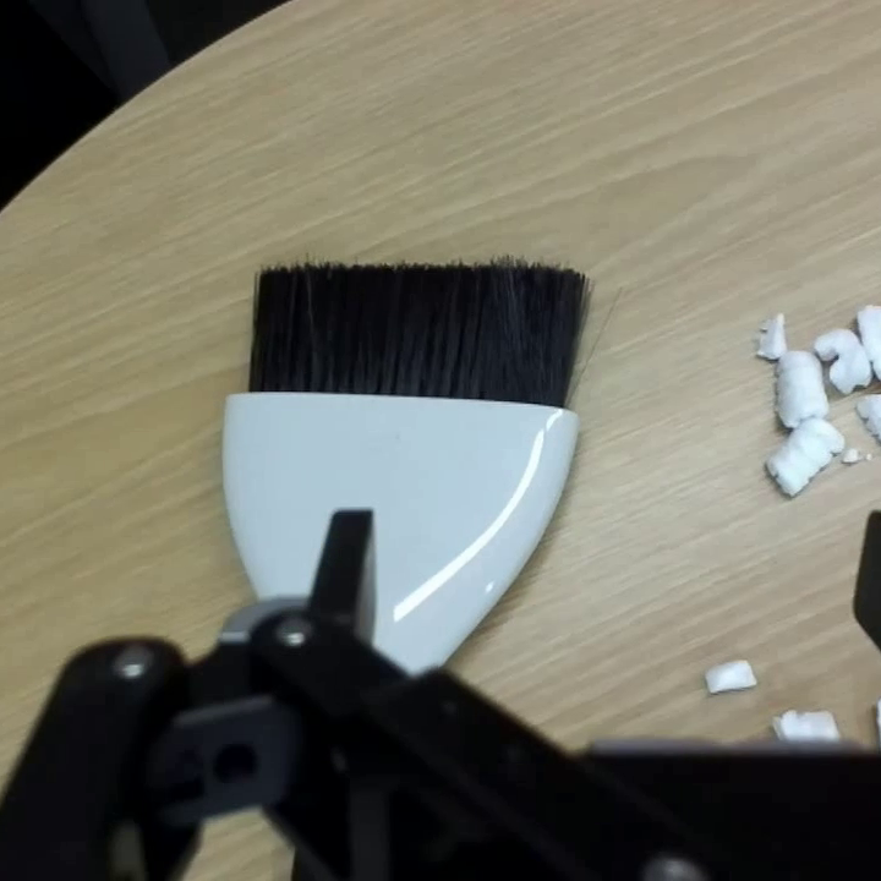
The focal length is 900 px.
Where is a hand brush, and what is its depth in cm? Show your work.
Location: (403, 420)
Edge pixels: (223, 447), (566, 474)
Size in pixels = sqrt((566 - 223)^2 + (474 - 447)^2) = 344 px
True size ≈ 13.8 cm
Distance from the camera = focal length * true size / size in pixels = 900 * 13.8 / 344 = 36.1 cm
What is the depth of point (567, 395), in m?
0.368
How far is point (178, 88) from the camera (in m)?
0.451
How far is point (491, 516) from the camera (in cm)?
33.6
